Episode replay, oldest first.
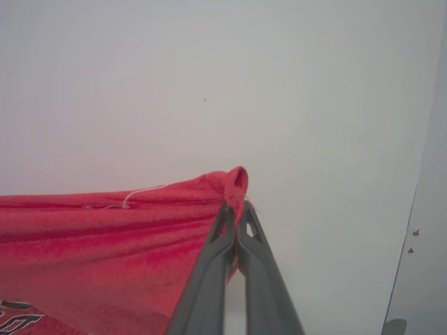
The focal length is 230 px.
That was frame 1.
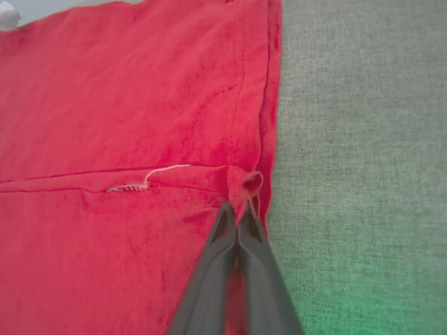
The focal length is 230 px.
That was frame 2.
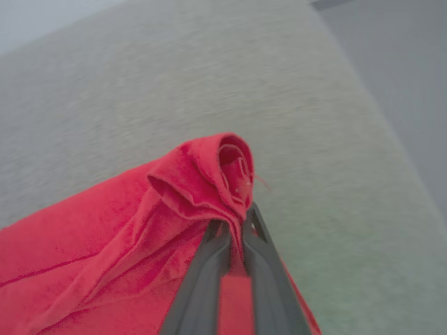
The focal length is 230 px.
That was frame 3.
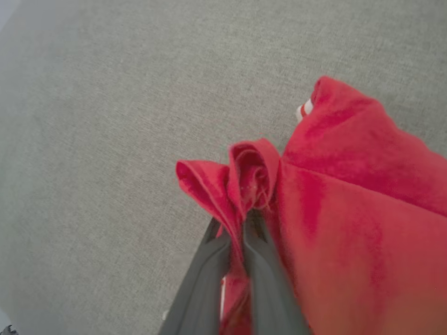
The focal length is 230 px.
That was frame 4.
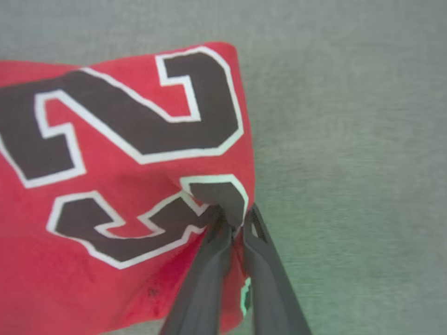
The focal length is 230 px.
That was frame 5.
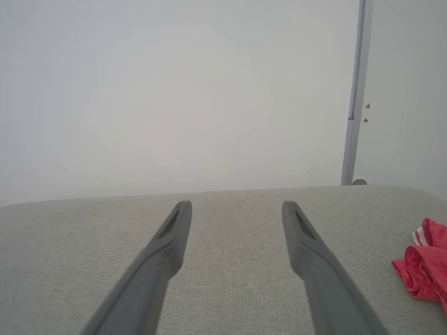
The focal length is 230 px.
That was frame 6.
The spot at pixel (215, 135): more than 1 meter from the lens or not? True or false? False
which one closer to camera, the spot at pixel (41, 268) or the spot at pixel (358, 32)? The spot at pixel (41, 268)
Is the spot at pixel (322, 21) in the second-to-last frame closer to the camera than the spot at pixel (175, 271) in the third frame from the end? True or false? False
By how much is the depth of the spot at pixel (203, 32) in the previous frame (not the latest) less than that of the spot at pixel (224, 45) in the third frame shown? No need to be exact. 0.04 meters
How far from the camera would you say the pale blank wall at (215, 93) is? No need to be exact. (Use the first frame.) 0.32 meters
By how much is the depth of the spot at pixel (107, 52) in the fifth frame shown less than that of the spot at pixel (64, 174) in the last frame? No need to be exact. 0.57 meters
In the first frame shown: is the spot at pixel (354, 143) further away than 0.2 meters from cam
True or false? True
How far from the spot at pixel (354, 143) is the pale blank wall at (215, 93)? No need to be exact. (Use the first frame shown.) 0.21 meters
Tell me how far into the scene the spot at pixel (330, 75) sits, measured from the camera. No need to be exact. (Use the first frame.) 0.30 meters
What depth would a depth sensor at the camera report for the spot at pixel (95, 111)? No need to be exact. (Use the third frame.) 0.21 meters
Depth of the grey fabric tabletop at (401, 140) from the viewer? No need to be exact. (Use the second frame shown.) 0.09 meters
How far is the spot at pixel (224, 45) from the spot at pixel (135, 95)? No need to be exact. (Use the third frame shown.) 0.09 meters
